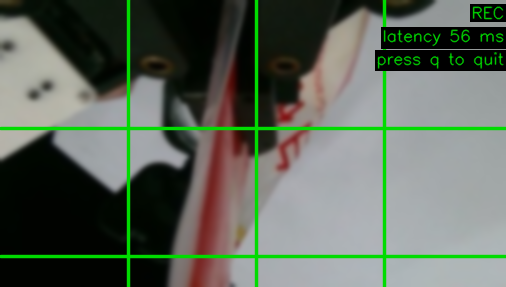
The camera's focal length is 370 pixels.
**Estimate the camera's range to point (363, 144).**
12.9in.

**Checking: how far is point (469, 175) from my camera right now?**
11.6in.

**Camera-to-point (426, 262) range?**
14.5in.

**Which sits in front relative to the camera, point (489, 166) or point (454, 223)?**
Point (489, 166).

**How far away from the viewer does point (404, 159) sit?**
12.5in.

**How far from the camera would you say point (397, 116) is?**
11.7in.

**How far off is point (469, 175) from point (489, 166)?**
0.7in.

